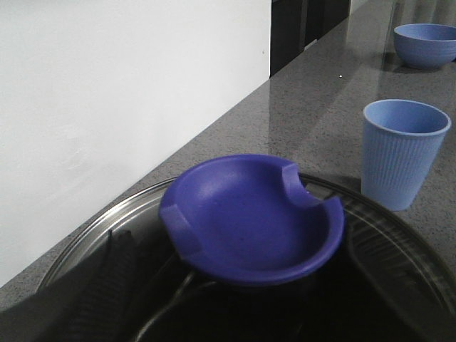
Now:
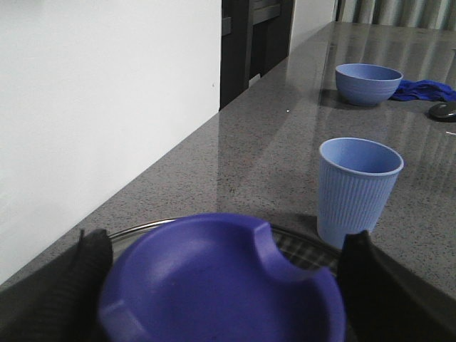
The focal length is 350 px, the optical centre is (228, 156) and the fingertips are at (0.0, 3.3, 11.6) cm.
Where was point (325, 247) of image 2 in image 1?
[354, 195]
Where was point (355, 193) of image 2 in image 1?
[397, 153]
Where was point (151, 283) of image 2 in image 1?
[199, 200]
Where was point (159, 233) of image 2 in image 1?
[207, 166]
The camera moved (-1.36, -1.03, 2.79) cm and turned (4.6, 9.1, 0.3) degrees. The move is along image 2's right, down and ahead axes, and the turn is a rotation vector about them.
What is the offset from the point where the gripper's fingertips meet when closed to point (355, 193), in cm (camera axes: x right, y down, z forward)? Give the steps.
Match in image 1: (397, 153)
Lens distortion: small
Without the rotation = (397, 153) rotated by (-4.6, -9.1, -0.3) degrees = (333, 180)
Shift in x = 333 − 355 = -22 px
Pixels from centre = 333 − 228 = 105 px
Depth = (focal length × move right − pixels from centre × move ahead) ÷ shift = (350 × (-1.36) − 105 × 2.79) ÷ (-22) = (-476 − 292.95) ÷ (-22) = -768.95 ÷ (-22) = 35.0 cm
Right of the camera = (x − centre x) × depth ÷ focal length = (355 − 228) × 35.0 ÷ 350 = 12.7 cm
Down from the camera = (y − centre y) × depth ÷ focal length = (193 − 156) × 35.0 ÷ 350 = 3.7 cm
Offset = (right, down, depth) − fingertips = (12.7, 3.7, 35.0) − (0.0, 3.3, 11.6) = (12.7, 0.4, 23.4) cm
Would the fingertips close on that exact spot? no
